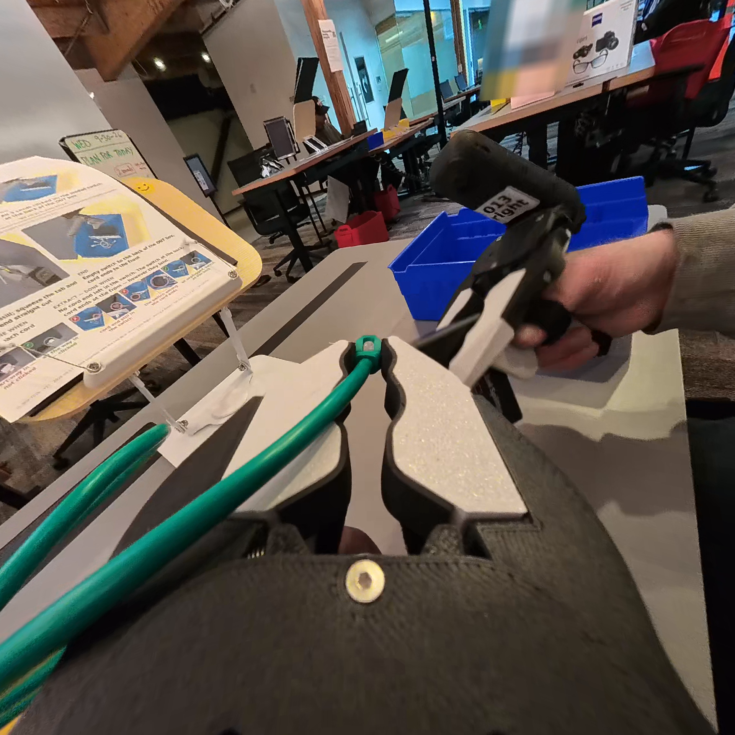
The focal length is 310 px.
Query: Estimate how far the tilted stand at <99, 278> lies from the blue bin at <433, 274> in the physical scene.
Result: About 16.3 inches.
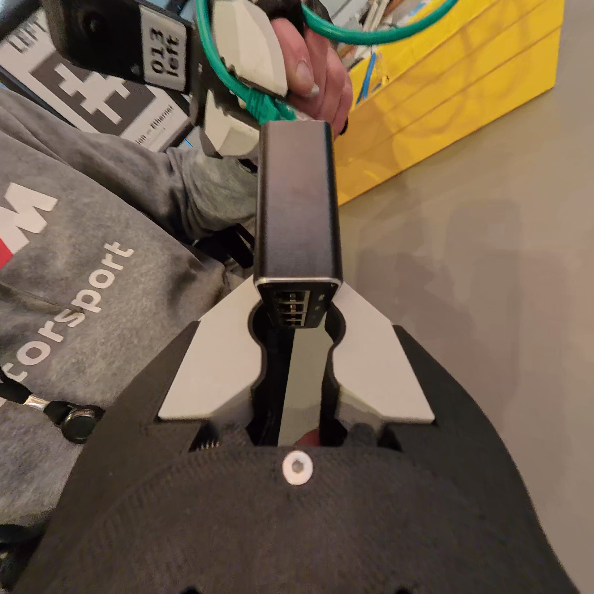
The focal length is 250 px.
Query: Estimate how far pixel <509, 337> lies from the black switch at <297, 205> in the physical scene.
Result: About 6.2 inches.
